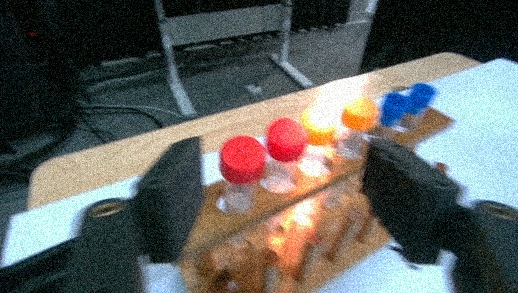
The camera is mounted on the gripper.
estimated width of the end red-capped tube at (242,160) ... 0.8 inches.
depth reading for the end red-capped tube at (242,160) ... 4.5 inches.
